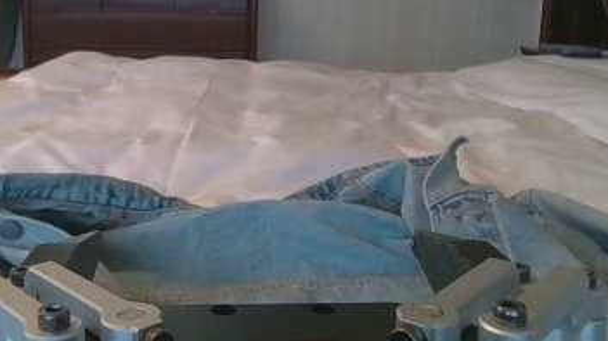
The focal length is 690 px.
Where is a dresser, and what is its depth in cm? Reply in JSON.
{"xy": [109, 9], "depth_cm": 332.3}
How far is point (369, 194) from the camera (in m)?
0.634
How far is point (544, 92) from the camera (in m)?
1.248
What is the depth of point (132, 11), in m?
3.320
